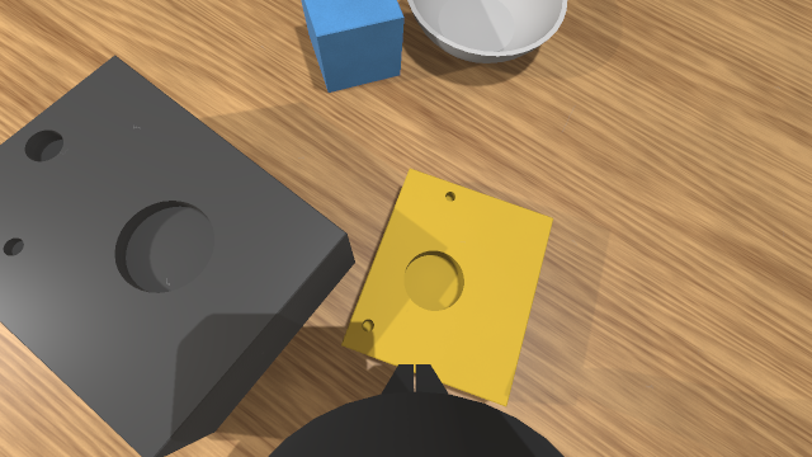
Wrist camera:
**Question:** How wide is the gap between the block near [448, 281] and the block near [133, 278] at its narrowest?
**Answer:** 1.1 cm.

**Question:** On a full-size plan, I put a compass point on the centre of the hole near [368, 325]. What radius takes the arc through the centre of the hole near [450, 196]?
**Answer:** 7.6 cm.

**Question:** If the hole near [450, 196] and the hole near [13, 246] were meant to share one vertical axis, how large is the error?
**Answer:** 18.1 cm.

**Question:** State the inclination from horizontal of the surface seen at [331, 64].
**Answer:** 90 deg.

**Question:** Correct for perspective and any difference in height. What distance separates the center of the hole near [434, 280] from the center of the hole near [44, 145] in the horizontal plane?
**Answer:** 17.5 cm.

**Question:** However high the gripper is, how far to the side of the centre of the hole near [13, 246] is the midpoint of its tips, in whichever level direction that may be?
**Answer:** 16.3 cm.

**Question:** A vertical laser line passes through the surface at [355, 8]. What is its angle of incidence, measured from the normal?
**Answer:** 0 deg.

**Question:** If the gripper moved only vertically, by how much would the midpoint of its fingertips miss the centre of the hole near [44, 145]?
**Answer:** 18.1 cm.

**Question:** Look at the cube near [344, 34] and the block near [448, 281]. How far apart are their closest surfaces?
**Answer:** 7.5 cm.

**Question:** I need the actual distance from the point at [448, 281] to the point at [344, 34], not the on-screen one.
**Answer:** 13.9 cm.

